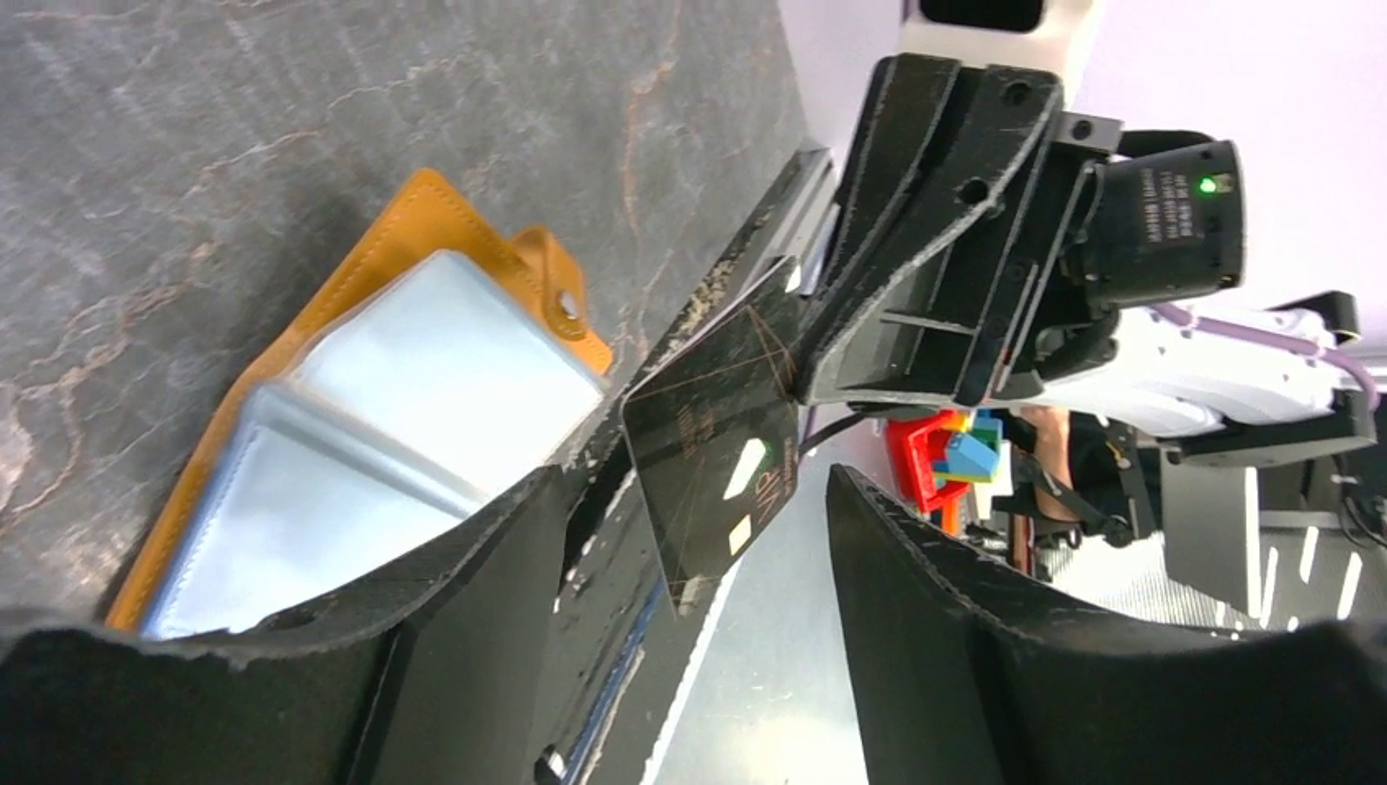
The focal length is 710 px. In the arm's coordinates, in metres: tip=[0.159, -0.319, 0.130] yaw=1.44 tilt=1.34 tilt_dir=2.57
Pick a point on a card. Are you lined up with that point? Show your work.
Card: pixel (715, 434)
Spot straight below the gripper: (690, 483)
Offset right in the image: about 0.002 m
Offset up in the image: about 0.010 m
Image right, in the arm's axes = (cos(yaw), sin(yaw)) = (cos(1.44), sin(1.44)) = (0.130, 0.991)
Image up, in the arm's axes = (-sin(yaw), cos(yaw)) = (-0.991, 0.130)
Move = offset right * image right + offset up * image up = 0.002 * (0.130, 0.991) + 0.010 * (-0.991, 0.130) = (-0.010, 0.003) m
New position = tip + move = (0.159, -0.319) + (-0.010, 0.003) = (0.149, -0.316) m
Length of the move = sqrt((-0.010)^2 + 0.003^2) = 0.010 m
Lined up (within 0.02 m)? 0.010 < 0.02, so yes
